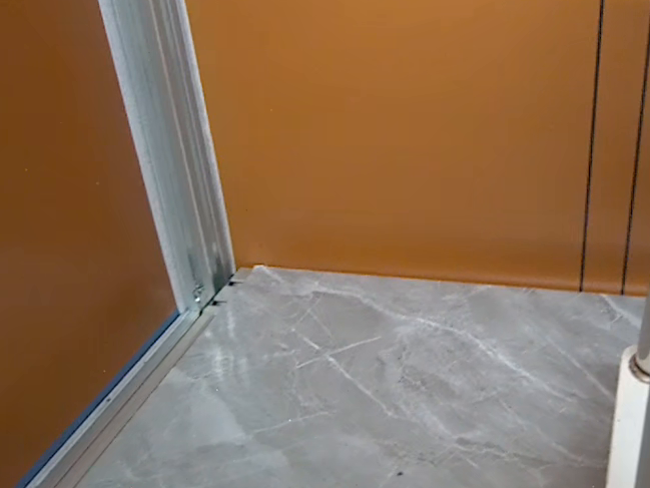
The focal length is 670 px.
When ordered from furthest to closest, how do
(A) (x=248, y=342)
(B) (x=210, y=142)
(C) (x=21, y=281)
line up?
1. (B) (x=210, y=142)
2. (A) (x=248, y=342)
3. (C) (x=21, y=281)

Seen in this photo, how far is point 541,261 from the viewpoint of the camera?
570 mm

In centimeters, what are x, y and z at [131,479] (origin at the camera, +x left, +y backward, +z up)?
(10.3, -44.8, -12.9)

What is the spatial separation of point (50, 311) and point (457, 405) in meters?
0.280

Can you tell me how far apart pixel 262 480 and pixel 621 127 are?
0.347 metres

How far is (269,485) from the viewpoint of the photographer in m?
0.422

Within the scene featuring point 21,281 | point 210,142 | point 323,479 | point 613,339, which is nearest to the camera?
point 323,479

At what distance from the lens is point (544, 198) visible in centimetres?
54.5

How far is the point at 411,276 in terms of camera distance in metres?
0.624

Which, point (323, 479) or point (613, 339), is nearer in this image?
point (323, 479)

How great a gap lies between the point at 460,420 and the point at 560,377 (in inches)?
3.15

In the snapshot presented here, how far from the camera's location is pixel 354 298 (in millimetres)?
578

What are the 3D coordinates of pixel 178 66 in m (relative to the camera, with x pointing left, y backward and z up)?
(0.104, -0.599, 0.130)

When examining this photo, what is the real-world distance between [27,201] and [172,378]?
5.43 inches

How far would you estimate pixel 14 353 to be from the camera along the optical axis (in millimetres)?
510

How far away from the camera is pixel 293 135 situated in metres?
0.604

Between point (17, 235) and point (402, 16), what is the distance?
28.8 cm

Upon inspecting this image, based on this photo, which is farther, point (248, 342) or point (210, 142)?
point (210, 142)

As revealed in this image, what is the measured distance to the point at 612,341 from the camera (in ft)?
1.566

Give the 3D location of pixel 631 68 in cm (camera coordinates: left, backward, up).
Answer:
(-22.9, -47.4, 12.6)

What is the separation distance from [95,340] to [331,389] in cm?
18.7

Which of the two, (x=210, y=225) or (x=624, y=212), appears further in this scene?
(x=210, y=225)

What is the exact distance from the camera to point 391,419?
1.480ft
